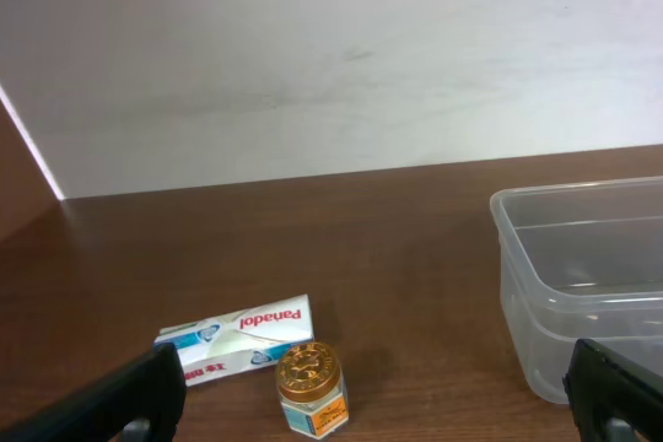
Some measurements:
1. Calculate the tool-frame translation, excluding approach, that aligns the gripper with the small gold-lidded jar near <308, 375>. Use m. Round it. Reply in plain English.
About 0.04 meters to the left and 0.12 meters down.
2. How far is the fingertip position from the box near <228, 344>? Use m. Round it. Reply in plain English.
The fingertips are 0.24 meters from the box near <228, 344>.
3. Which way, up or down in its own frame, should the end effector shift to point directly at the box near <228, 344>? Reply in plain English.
For pointing at the box near <228, 344>, the required vertical shift in the end effector's frame is down.
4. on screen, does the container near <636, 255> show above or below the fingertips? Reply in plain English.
The container near <636, 255> appears above the fingertips in the picture.
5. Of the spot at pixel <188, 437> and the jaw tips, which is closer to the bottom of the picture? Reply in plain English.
The spot at pixel <188, 437> is nearer the bottom of the picture than the jaw tips.
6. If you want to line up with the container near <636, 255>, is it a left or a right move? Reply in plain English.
The container near <636, 255>? right.
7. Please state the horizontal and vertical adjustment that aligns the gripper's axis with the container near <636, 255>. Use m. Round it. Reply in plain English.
The alignment correction needed for the container near <636, 255> in the end effector's frame is 0.21 meters to the right and 0.10 meters down.
